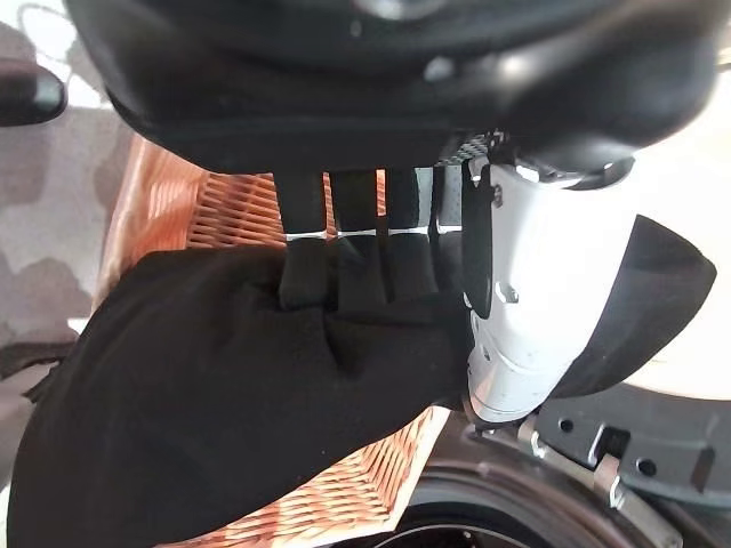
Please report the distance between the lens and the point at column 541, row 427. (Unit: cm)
26.4 centimetres
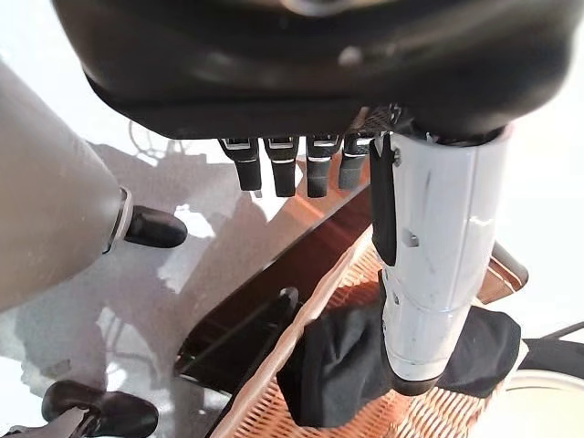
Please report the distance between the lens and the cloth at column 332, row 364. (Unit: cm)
19.6 centimetres
